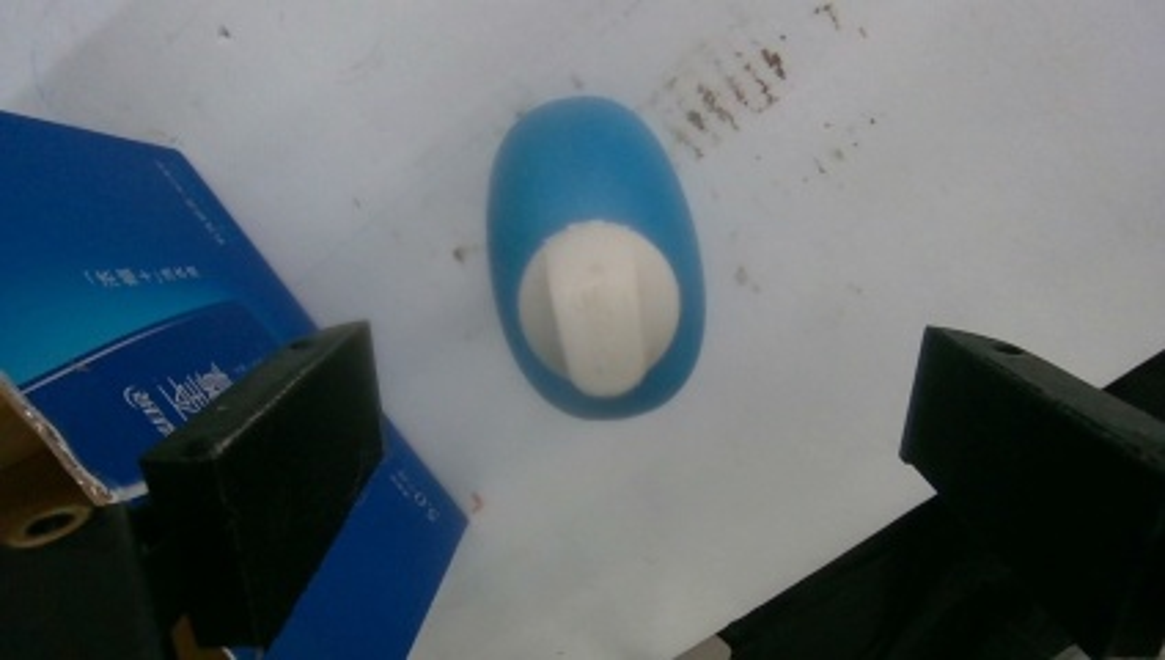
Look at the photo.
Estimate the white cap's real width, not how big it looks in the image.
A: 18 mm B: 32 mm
B
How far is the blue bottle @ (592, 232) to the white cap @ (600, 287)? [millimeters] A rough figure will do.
13 mm
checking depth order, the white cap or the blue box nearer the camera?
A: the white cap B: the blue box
A
